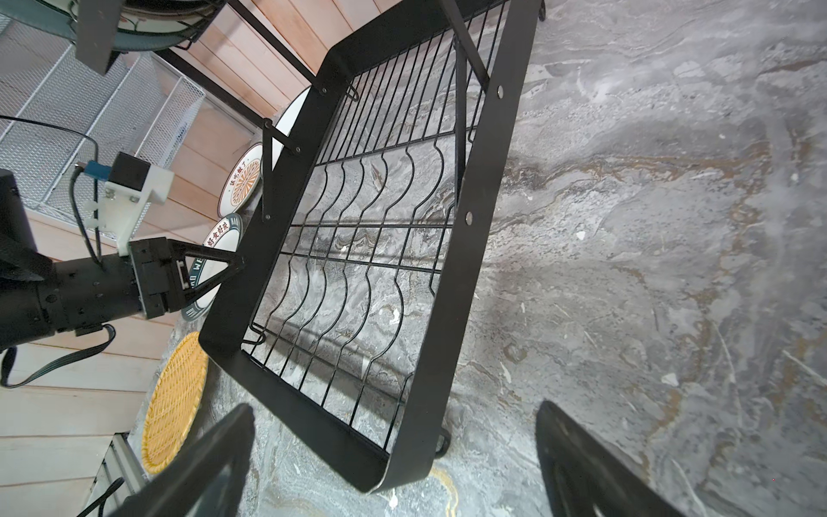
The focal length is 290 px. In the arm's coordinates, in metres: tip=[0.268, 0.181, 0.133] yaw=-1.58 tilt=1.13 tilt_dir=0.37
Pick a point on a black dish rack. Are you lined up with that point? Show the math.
Black dish rack: pixel (363, 244)
Spot straight below the gripper: (509, 424)
Error right in the image ~ -0.126 m
Error up in the image ~ 0.166 m
Image right, in the arm's axes = (cos(yaw), sin(yaw)) = (cos(-1.58), sin(-1.58)) = (-0.009, -1.000)
Image up, in the arm's axes = (-sin(yaw), cos(yaw)) = (1.000, -0.009)
Move = error right * image right + error up * image up = -0.126 * (-0.009, -1.000) + 0.166 * (1.000, -0.009) = (0.167, 0.125) m
New position = tip + move = (0.268, 0.181) + (0.167, 0.125) = (0.435, 0.306) m
Distance to move = sqrt(0.167**2 + 0.125**2) = 0.209 m
Lined up (within 0.02 m)? 0.209 >= 0.02, so no
